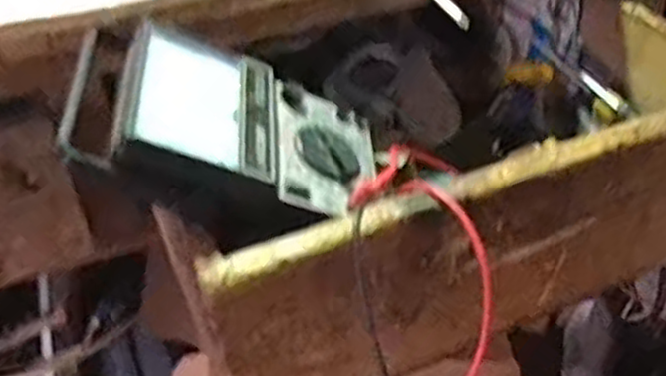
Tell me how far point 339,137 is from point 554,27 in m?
0.27

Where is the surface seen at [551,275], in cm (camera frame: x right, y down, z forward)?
(13.9, 5.6, 50.2)

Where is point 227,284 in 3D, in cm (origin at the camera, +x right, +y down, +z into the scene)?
(-5.4, 4.9, 40.0)

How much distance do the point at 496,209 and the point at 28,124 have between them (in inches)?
12.80

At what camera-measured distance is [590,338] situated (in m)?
0.91

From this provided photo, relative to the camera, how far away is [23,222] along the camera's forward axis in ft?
1.88

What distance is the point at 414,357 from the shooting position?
1.605 ft

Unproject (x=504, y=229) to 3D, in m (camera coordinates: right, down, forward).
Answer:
(0.100, 0.024, 0.460)

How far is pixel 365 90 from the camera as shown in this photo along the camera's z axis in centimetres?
67.6

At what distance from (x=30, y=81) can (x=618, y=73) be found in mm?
454

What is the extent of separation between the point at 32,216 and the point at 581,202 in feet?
1.25

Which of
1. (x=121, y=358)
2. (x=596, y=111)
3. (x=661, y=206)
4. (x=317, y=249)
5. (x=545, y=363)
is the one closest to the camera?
(x=317, y=249)

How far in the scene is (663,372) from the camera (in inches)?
42.27

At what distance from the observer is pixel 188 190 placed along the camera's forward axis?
416mm

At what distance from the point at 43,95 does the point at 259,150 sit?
195 mm

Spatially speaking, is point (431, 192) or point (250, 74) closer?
point (431, 192)

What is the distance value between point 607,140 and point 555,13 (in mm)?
231

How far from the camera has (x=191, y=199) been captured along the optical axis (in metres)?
0.42

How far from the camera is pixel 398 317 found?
46.6 cm

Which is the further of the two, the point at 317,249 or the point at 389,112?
the point at 389,112

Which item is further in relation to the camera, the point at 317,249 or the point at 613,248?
the point at 613,248

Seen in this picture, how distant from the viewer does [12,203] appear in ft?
1.84

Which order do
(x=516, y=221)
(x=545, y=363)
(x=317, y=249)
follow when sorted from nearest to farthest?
(x=317, y=249) < (x=516, y=221) < (x=545, y=363)
